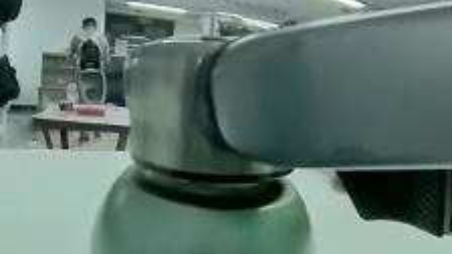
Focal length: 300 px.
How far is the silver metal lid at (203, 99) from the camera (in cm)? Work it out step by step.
Physical size ≈ 3.4 cm
Endpoints: (200, 38), (208, 175)
Size in the image = √((208 − 200)² + (175 − 38)²) = 137 px
Distance = focal length × physical size ÷ size in the image = 300 × 3.4 ÷ 137 = 7.4 cm
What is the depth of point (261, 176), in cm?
8.1
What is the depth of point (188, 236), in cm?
7.8
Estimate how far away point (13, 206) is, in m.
0.285
